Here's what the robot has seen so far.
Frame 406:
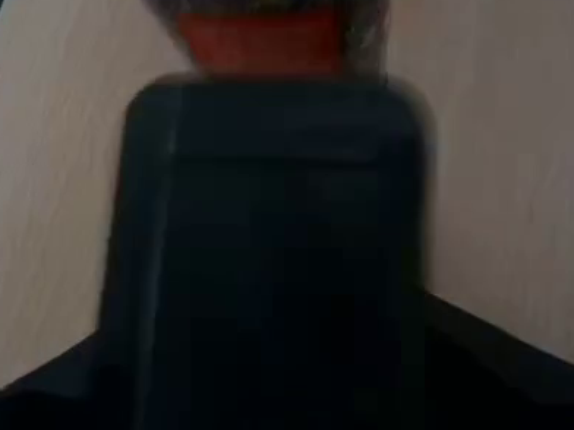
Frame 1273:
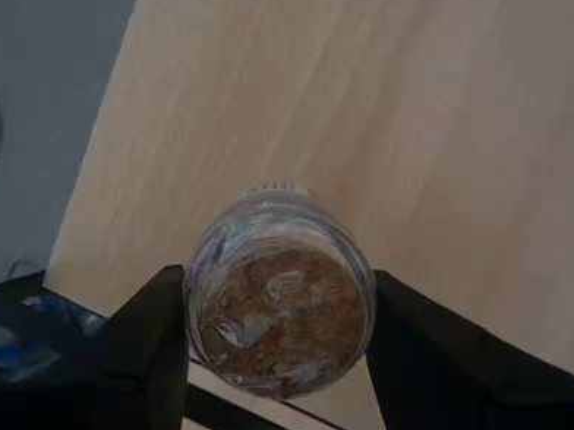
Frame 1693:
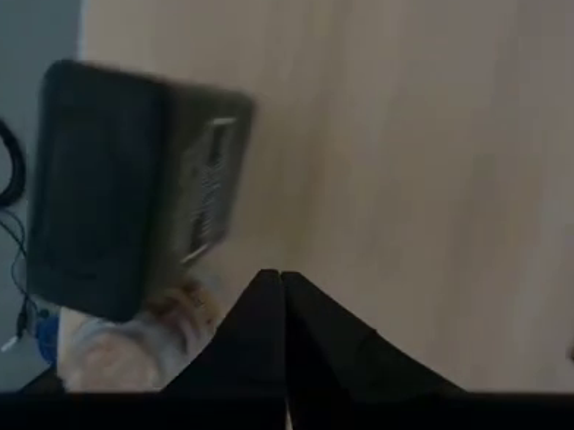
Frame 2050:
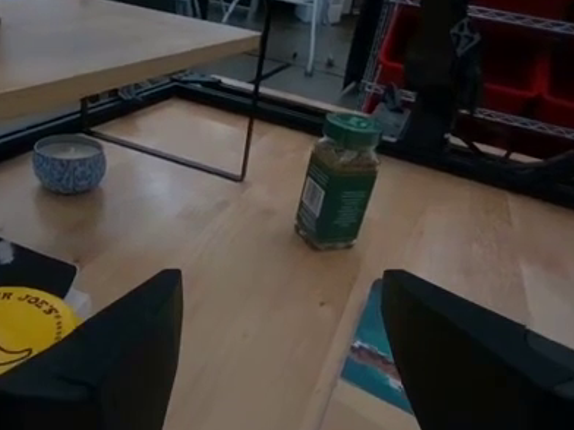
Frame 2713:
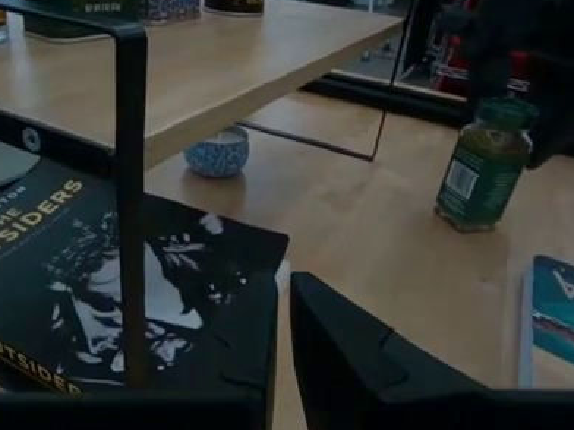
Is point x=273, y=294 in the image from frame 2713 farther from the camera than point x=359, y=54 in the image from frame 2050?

no

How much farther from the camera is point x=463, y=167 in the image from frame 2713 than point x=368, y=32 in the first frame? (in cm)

32.6

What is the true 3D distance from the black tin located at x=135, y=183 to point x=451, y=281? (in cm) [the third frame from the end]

11.8

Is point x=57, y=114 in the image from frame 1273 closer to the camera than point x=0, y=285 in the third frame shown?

yes

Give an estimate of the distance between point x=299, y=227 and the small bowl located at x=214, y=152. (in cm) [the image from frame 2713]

11.2

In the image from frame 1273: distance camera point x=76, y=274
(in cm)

17.7

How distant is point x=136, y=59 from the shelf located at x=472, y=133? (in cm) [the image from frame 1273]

11.9

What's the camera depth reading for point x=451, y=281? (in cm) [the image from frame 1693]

16.9

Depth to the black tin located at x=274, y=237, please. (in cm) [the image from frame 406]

5.7

